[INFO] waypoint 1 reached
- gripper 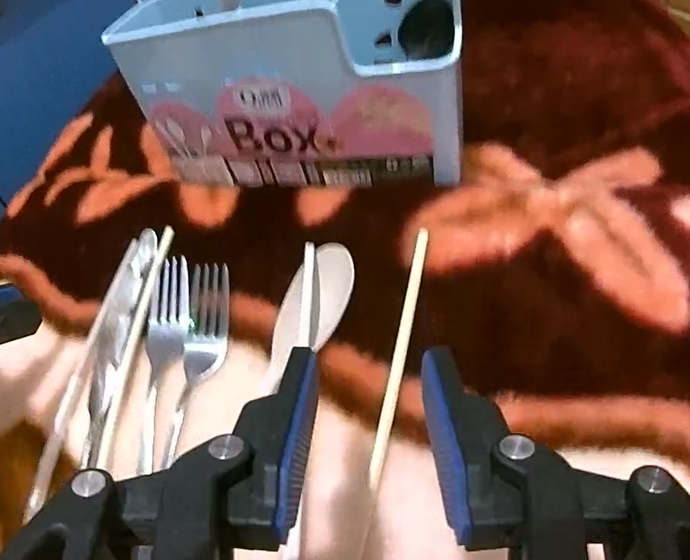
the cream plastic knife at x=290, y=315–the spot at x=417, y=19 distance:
16.4 centimeters
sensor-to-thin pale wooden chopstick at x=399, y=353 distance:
18.2 centimeters
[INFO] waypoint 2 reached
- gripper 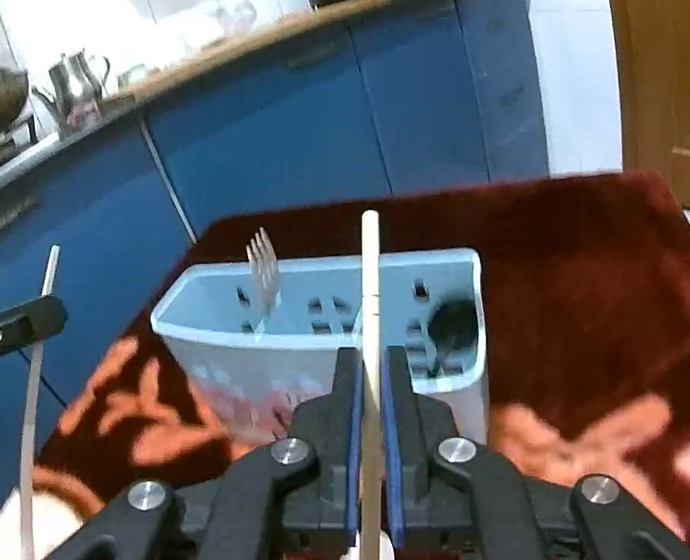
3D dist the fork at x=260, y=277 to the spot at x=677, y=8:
133.4 centimeters
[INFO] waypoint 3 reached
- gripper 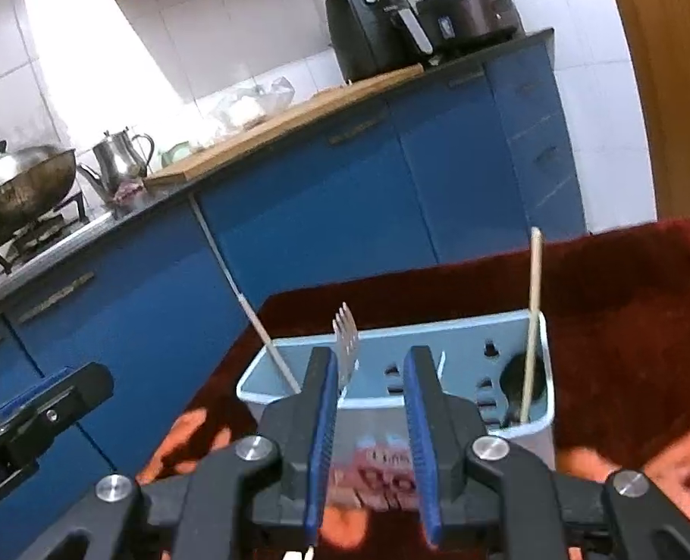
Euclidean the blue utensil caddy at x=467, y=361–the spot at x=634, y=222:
148.0 centimeters
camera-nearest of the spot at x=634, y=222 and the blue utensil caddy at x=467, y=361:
the blue utensil caddy at x=467, y=361
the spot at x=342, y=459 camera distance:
28.0 centimeters
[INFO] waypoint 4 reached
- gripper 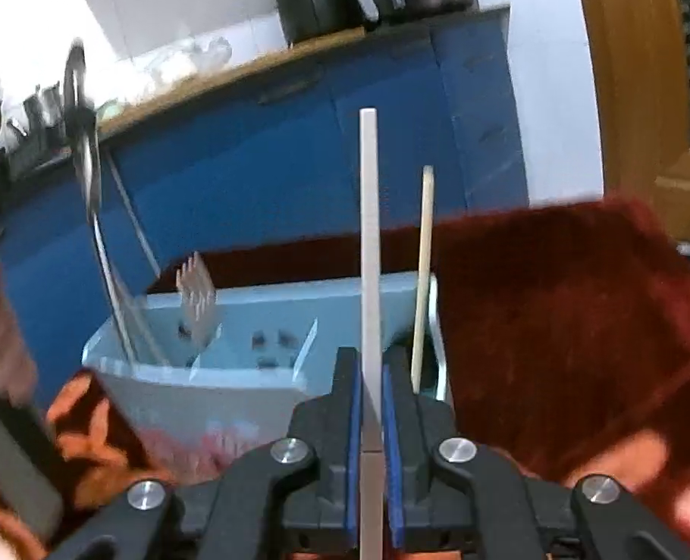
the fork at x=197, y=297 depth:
22.5 centimeters
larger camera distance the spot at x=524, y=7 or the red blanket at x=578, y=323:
the spot at x=524, y=7
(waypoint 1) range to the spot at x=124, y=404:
20.4 centimeters
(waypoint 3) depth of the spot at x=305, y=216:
88.3 centimeters
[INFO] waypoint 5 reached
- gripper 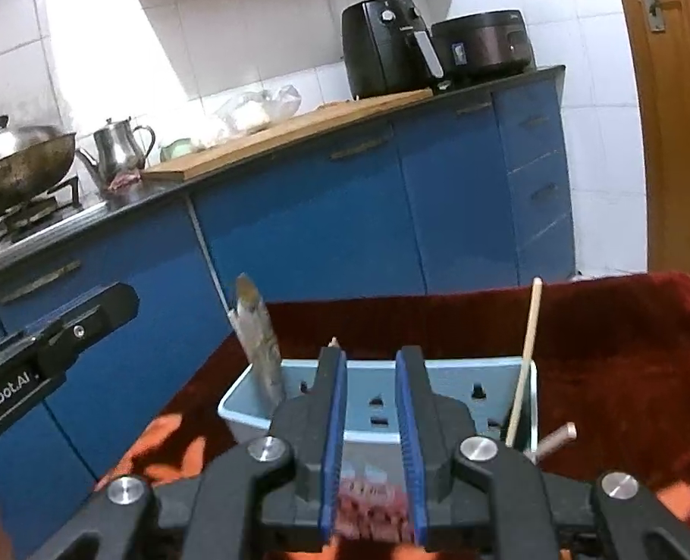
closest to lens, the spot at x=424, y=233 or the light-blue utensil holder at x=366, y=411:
the light-blue utensil holder at x=366, y=411
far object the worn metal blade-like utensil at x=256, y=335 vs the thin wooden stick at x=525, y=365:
the worn metal blade-like utensil
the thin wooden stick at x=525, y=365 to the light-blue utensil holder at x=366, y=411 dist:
11.4 centimeters
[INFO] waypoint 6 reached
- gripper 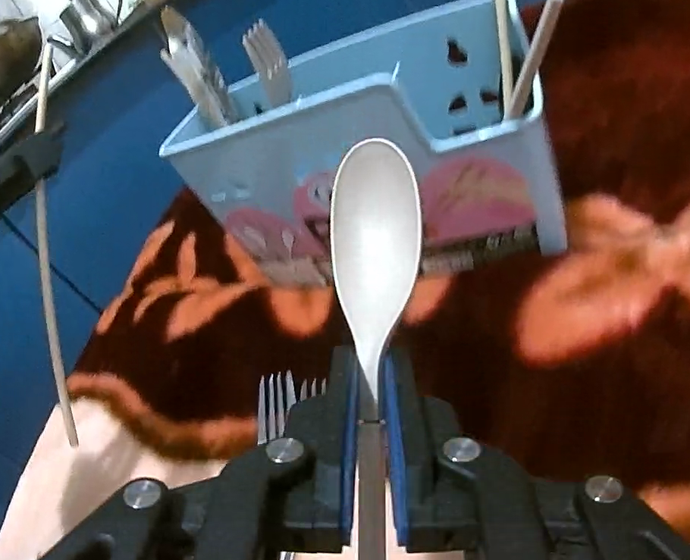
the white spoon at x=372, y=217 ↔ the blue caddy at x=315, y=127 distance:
6.4 centimeters
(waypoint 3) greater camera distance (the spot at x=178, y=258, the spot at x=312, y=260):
the spot at x=312, y=260
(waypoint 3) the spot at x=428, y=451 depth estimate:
8.3 centimeters
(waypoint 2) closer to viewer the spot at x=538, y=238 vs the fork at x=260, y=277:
the fork at x=260, y=277
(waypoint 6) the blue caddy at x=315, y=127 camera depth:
18.2 centimeters
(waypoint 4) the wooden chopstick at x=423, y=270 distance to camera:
20.9 centimeters
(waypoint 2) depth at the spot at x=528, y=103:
136.2 centimeters
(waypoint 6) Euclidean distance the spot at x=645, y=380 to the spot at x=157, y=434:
25.5 centimeters
